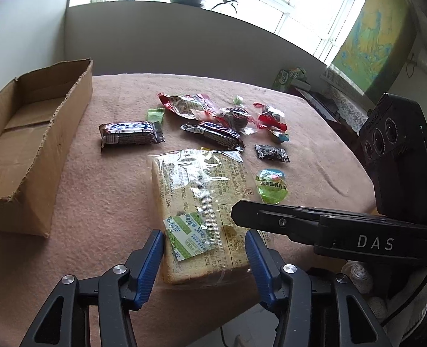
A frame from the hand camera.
distance camera to the round table at pixel [94, 202] - 5.5 inches
estimated depth of the green-lidded egg pack at pixel [272, 185] - 7.9 inches
the black sweet at pixel [272, 154] depth estimate - 10.0 inches
line length pixel [308, 293] to pixel [241, 101] - 13.8 inches
pixel [268, 180] distance to camera - 8.1 inches
viewer distance to pixel [78, 206] - 5.1 inches
viewer distance to pixel [91, 105] - 8.9 inches
